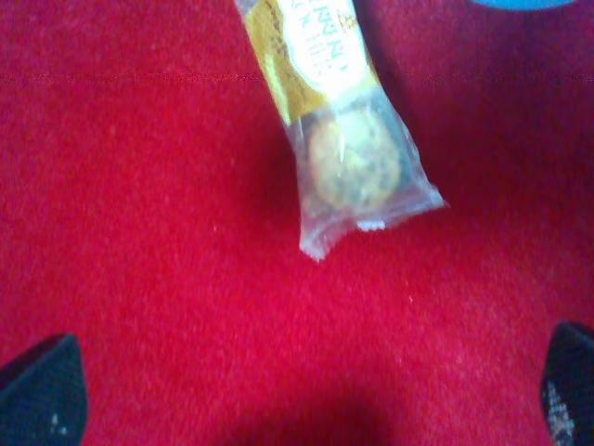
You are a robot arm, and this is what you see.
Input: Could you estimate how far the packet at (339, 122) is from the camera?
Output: 7.2 in.
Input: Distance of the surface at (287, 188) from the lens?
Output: 8.4 in.
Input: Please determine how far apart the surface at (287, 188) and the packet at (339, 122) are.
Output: 1.6 in.
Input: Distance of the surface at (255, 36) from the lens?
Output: 7.7 in.
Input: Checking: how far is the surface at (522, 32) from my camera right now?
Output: 8.5 in.
